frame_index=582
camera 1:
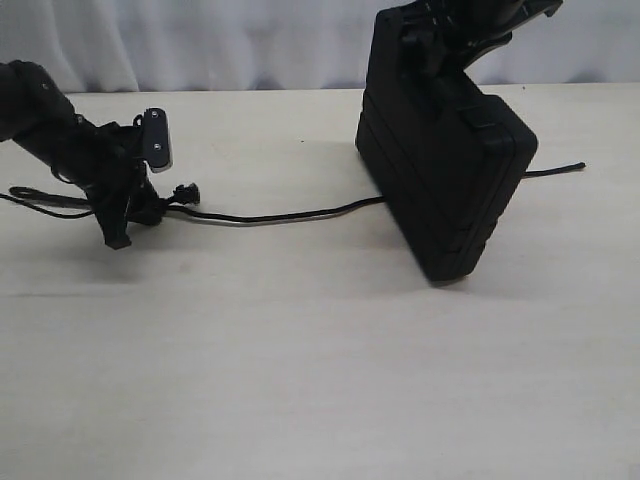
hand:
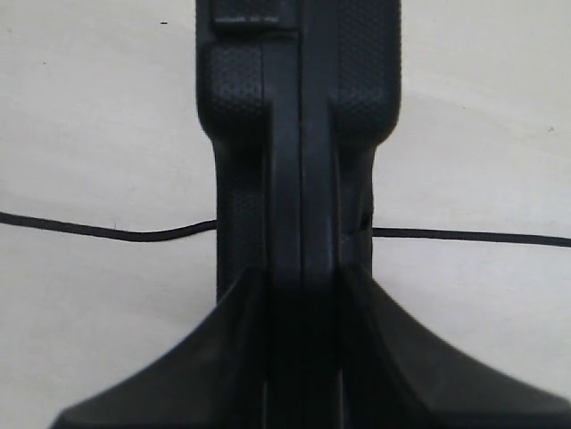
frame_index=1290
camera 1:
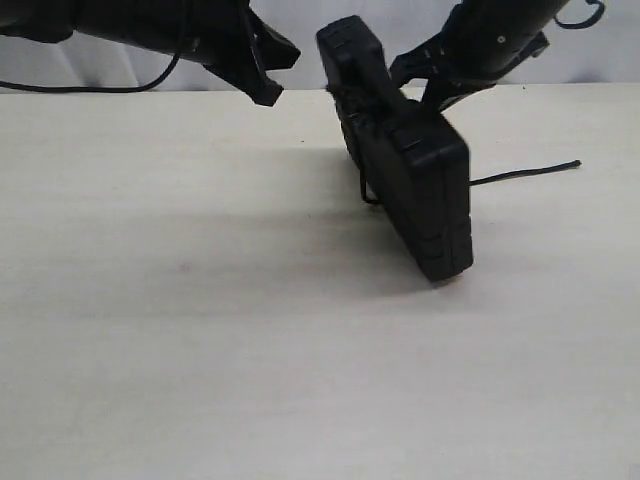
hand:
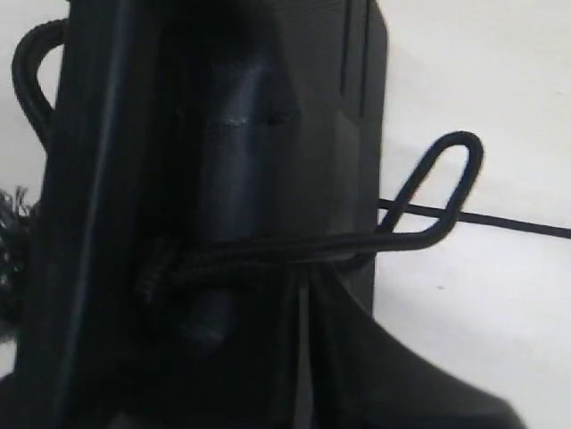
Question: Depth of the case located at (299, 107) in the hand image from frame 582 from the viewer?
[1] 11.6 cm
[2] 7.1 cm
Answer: 1

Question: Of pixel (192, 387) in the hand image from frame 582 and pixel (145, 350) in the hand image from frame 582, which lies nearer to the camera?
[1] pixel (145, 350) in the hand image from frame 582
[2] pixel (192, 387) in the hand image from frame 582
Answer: 2

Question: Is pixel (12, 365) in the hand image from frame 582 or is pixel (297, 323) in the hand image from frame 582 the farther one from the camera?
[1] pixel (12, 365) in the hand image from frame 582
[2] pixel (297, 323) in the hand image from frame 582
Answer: 1

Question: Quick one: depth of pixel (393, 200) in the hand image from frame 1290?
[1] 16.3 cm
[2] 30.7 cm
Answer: 2

